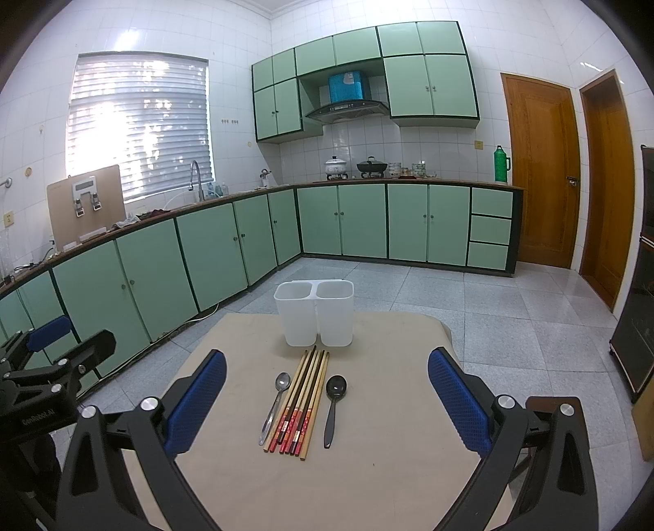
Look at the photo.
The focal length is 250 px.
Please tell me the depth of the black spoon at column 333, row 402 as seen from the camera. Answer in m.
0.366 meters

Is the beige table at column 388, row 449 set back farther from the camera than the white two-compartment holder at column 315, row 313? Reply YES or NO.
NO

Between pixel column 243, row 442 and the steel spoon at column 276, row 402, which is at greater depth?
the steel spoon at column 276, row 402

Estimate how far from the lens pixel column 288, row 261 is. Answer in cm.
253.7 centimeters

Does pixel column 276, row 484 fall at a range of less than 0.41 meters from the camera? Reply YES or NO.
YES

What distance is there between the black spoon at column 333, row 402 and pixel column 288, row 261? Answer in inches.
88.2 inches

